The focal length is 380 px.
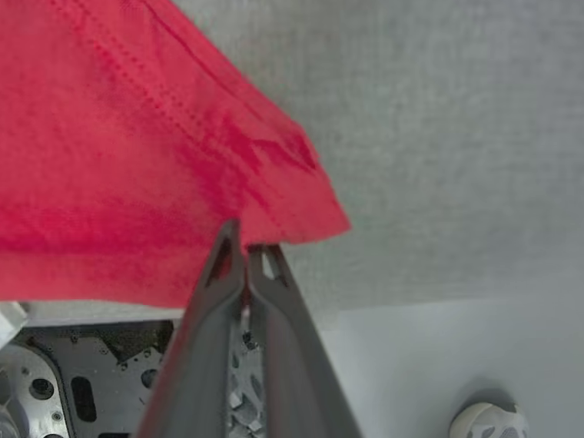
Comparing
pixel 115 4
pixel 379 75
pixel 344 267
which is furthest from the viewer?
pixel 344 267

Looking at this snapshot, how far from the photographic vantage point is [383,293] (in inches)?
5.83

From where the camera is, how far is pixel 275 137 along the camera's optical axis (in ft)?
0.37

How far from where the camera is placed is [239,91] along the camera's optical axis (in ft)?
0.36

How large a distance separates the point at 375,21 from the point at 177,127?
6.5 cm

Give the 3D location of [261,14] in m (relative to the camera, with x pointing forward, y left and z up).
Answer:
(0.107, 0.009, 0.059)

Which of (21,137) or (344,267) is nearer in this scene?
(21,137)

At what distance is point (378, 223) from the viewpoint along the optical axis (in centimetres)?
13.6

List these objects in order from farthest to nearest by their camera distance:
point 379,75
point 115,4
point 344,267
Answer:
point 344,267 > point 379,75 > point 115,4

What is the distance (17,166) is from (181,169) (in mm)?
55

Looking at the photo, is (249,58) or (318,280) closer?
(249,58)

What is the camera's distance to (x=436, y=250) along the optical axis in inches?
5.57

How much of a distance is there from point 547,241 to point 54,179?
16.9cm

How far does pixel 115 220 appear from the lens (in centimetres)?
11.8

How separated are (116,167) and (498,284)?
0.14 m

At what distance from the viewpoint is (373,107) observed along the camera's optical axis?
0.397ft

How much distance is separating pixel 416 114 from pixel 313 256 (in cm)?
5.8

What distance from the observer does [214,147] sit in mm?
109

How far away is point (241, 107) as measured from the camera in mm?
109

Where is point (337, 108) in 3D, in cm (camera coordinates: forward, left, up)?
(12.0, -1.4, 3.5)

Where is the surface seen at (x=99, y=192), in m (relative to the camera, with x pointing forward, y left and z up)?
(0.114, 0.062, 0.009)

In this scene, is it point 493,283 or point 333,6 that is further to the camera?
point 493,283

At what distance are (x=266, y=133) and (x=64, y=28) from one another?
65 millimetres
